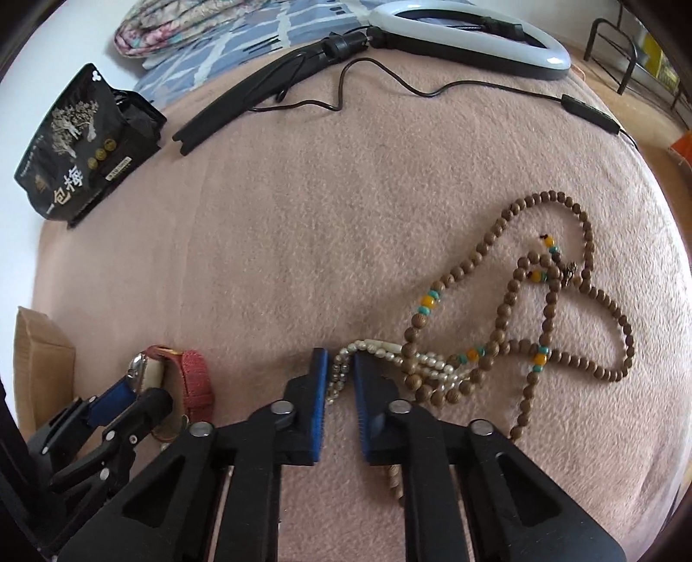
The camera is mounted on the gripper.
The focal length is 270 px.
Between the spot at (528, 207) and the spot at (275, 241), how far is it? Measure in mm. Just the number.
142

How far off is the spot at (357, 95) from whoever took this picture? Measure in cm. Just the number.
16.5

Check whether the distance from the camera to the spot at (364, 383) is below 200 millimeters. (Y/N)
Y.

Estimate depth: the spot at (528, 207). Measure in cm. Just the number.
11.4

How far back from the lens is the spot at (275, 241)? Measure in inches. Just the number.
5.6

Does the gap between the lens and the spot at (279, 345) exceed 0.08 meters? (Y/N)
Y.

